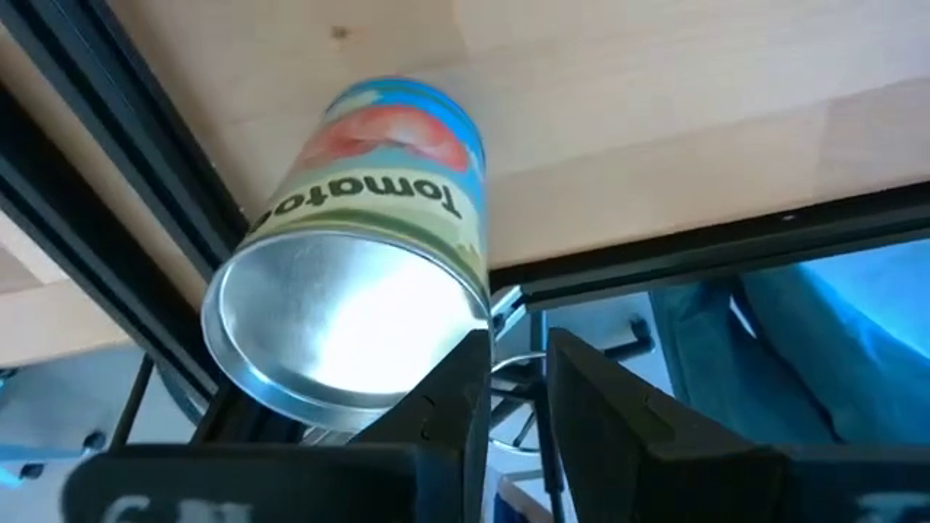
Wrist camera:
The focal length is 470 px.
(1) Say whether the can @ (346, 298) is less than 20 mm from the pincer tips. Reply YES or NO.
Solution: NO
